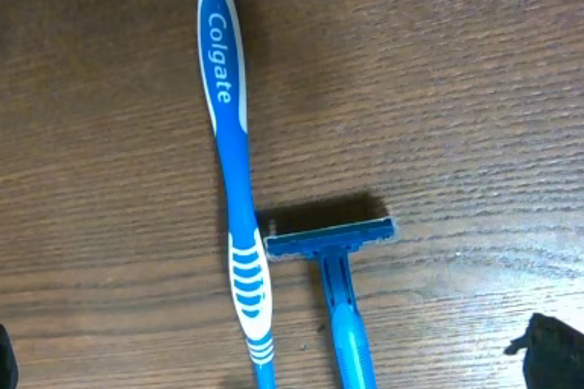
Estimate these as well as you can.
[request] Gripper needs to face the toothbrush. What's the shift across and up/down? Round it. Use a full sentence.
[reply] The horizontal and vertical correction to target the toothbrush is 1 cm left and 3 cm up.
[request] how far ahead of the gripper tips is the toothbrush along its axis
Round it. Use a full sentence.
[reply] The forward offset of the toothbrush from the gripper's fingertips along the gripper's axis is 7 cm.
